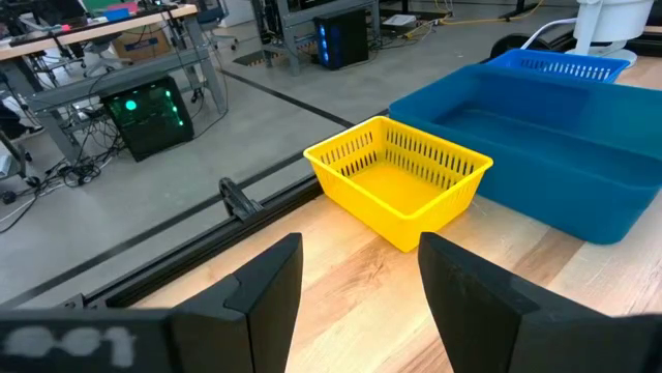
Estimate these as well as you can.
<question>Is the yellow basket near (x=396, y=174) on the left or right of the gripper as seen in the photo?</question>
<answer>right</answer>
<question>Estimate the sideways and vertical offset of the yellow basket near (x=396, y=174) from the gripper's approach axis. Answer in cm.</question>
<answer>6.3cm to the right / 6.1cm down</answer>
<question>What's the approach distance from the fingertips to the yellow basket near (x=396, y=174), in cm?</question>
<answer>27.7cm</answer>
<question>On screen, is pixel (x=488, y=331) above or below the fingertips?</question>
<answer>below</answer>
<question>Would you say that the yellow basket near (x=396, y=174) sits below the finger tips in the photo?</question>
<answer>no</answer>
